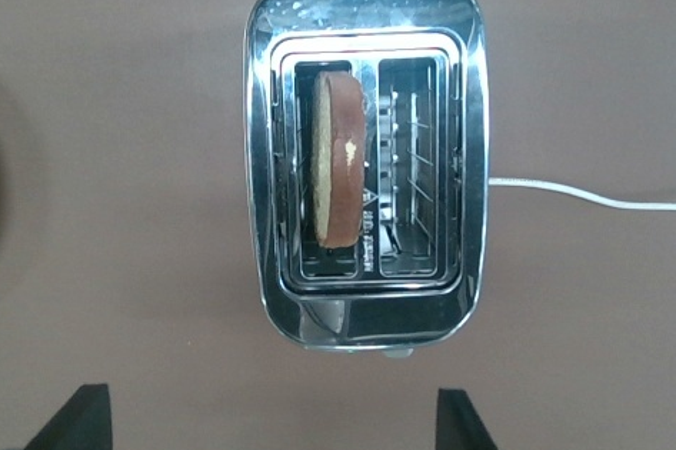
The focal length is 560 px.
In image terms, is the toaster near (429, 12) left of the end effector? True or false?
false
What advance is still needed to bring the fingertips level with the toaster near (429, 12)? I need it in inches.
7.4
